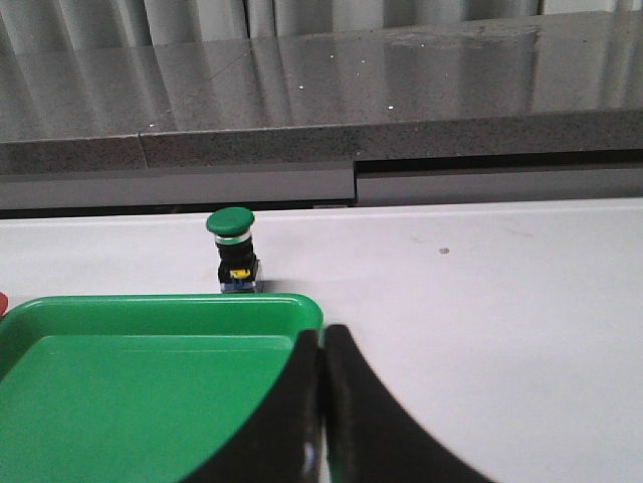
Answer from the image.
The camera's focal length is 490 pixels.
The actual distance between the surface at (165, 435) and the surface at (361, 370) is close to 263 millimeters.
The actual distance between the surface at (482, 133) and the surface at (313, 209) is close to 195 millimeters.
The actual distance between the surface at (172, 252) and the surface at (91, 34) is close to 768 millimeters.
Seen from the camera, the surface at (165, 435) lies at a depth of 310 millimeters.
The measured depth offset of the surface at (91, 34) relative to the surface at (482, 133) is 562 millimeters.
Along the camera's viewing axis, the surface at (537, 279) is 416 millimeters out.
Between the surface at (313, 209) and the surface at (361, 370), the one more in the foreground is the surface at (361, 370).
